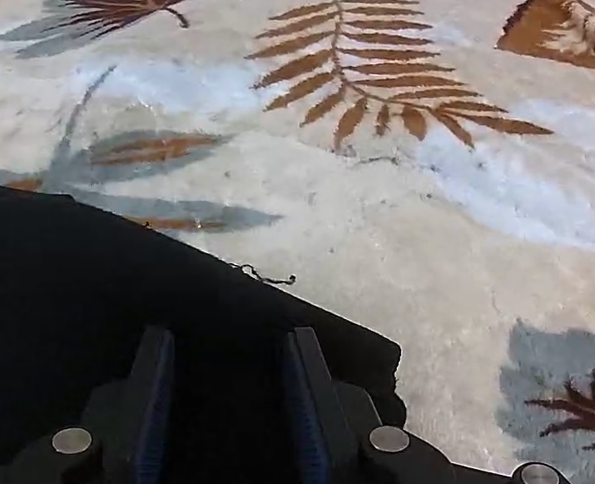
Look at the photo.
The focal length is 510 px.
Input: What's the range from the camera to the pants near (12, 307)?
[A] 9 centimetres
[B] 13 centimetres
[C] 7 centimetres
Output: B
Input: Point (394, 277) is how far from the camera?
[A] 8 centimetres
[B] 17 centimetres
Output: B
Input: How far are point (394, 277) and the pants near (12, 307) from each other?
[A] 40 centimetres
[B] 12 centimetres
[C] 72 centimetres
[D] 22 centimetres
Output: B
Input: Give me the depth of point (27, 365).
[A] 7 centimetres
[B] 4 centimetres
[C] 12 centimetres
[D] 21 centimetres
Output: C
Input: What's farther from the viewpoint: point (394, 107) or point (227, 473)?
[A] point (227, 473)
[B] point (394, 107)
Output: B
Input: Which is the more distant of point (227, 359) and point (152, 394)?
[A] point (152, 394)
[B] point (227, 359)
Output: B
